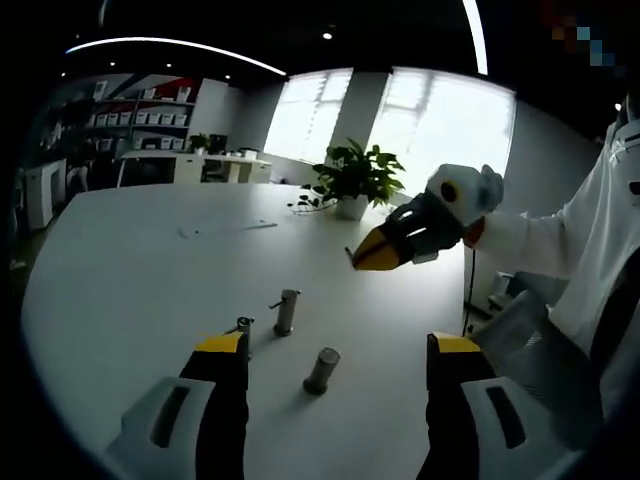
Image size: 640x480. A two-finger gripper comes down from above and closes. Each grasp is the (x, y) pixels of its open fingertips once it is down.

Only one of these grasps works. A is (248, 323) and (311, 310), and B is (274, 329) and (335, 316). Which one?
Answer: A

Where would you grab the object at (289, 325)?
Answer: [[276, 296], [295, 330]]

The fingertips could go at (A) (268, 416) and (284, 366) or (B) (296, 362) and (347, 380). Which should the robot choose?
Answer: B

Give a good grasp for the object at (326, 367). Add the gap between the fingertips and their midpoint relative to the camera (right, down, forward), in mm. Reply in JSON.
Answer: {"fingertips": [[305, 367], [338, 374]], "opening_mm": 35, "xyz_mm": [-12, 128, 185]}

